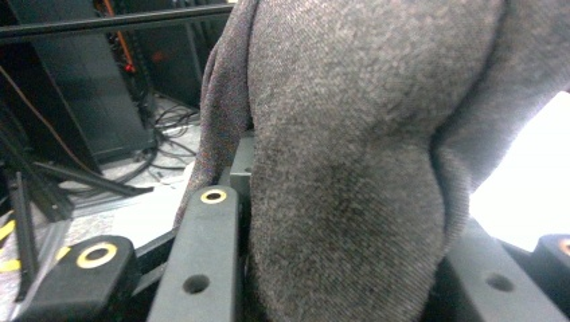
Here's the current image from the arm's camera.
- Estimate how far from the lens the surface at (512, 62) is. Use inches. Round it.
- Roughly 2 in from the viewpoint.
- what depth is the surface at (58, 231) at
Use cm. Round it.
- Maybe 104 cm.
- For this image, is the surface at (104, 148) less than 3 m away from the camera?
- yes
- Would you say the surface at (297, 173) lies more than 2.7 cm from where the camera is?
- yes
